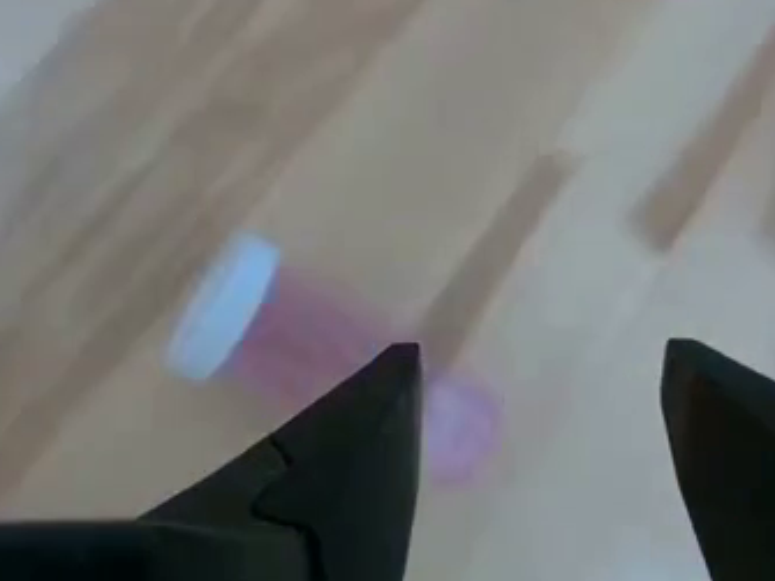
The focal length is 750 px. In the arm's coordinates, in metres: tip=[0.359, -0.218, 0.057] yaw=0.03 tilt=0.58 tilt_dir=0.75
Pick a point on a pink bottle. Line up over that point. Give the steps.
Pink bottle: at (313, 343)
Where the gripper would land: (386, 337)
Gap right in the image ≈ -0.017 m
Gap up in the image ≈ 0.000 m
Image right, in the arm's axes = (cos(yaw), sin(yaw)) = (cos(0.03), sin(0.03)) = (1.000, 0.030)
Image up, in the arm's axes = (-sin(yaw), cos(yaw)) = (-0.030, 1.000)
Move = gap right × image right + gap up × image up = -0.017 × (1.000, 0.030) + 0.000 × (-0.030, 1.000) = (-0.017, -0.001) m
Target = tip + move = (0.359, -0.218) + (-0.017, -0.001) = (0.342, -0.219) m
Distance to move = √((-0.017)² + (-0.001)²) = 0.017 m
Lined up before moving (within 0.02 m)? 0.017 < 0.02, so yes
